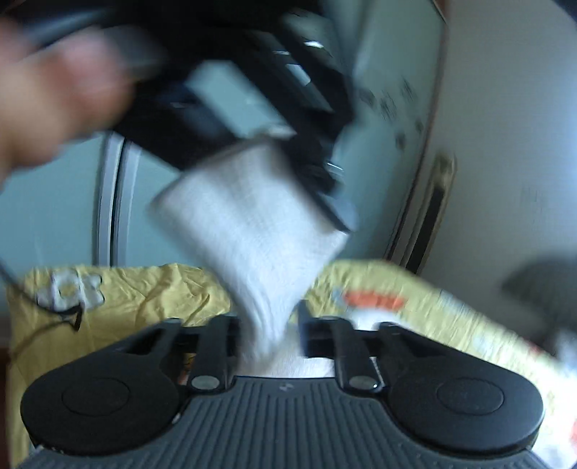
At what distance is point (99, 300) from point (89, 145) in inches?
17.02

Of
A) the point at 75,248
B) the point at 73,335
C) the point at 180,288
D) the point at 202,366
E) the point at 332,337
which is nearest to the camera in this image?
the point at 202,366

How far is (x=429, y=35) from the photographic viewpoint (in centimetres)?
107.5

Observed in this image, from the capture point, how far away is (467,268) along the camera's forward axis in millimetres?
1240

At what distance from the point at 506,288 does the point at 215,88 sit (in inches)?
62.58

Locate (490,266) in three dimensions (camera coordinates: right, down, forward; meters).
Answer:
(1.117, 0.138, 1.137)

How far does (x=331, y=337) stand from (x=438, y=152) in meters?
1.437

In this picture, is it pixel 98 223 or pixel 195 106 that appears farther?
pixel 98 223

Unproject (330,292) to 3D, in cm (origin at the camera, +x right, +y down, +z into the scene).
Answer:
(9.1, 10.1, 52.0)

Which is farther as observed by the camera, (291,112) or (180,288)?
(180,288)

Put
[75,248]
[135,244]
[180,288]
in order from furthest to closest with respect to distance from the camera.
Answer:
[135,244] → [75,248] → [180,288]

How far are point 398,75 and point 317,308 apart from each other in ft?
3.954

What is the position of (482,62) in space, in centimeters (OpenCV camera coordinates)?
(124.5, -112.8, 105.1)

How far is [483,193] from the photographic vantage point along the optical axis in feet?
3.851

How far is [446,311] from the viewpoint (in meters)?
0.586

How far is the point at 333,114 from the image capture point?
8.0 cm

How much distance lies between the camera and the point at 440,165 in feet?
3.849

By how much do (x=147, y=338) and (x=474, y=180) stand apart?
1633 mm

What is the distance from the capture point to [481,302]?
1159 mm

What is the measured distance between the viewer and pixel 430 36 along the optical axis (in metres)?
1.084

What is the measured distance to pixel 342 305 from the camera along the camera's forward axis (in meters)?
0.483

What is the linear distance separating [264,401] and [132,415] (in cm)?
2.9

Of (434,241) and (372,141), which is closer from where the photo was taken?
(372,141)
